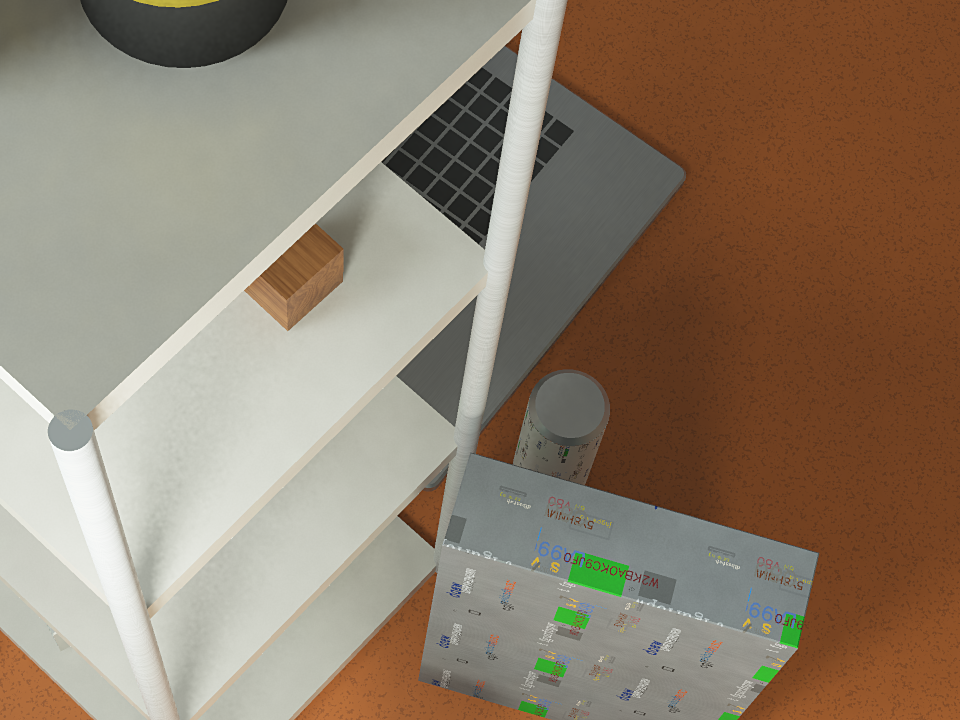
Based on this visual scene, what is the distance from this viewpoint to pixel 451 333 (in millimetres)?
1482

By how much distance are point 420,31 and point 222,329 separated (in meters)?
0.25

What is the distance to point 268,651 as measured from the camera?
1381mm

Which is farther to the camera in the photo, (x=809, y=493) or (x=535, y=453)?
(x=809, y=493)

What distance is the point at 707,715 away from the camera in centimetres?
127.4

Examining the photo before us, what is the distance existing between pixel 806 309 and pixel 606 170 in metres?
0.18

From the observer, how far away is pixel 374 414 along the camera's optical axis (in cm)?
119.3

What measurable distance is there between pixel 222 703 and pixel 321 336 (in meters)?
0.49

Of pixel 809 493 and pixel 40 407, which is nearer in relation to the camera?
pixel 40 407

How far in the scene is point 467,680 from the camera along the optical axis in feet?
4.46

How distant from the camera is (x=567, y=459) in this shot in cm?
135.4

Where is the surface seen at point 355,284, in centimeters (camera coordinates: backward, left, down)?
(-96.1, 5.8, -3.5)

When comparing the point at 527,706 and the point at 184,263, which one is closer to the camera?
the point at 184,263

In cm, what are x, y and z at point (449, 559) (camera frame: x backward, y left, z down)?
(-112.9, 1.7, 10.9)

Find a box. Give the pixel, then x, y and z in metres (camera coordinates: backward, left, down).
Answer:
(606, 603), at (-1.123, -0.068, 0.132)

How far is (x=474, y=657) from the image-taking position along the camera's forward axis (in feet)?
4.27

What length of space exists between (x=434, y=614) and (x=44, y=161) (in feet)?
1.93

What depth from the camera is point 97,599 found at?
1.14m
